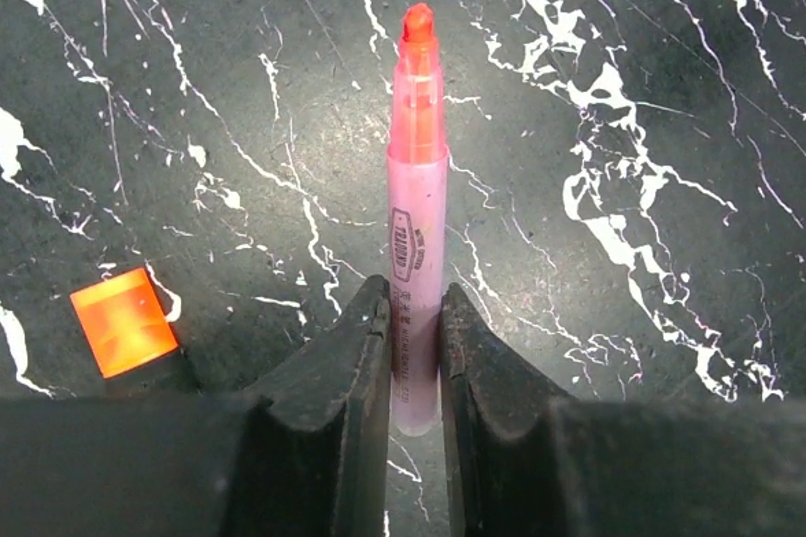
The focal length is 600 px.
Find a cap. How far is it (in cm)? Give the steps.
Position in the image: (114, 304)
Edge pixels: (106, 281), (142, 364)
Size in pixels = sqrt((142 - 106)^2 + (364 - 281)^2) = 90 px
Real size ≈ 3.2 cm
Depth = focal length * real size / size in pixels = 600 * 3.2 / 90 = 21.3 cm
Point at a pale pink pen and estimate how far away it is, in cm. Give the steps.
Position in the image: (417, 147)
Edge pixels: (389, 219), (444, 219)
Size in pixels = 444 - 389 = 55 px
Real size ≈ 1.0 cm
Depth = focal length * real size / size in pixels = 600 * 1.0 / 55 = 10.9 cm
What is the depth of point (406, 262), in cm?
11.6
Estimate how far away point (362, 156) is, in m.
0.248
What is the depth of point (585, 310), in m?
0.266
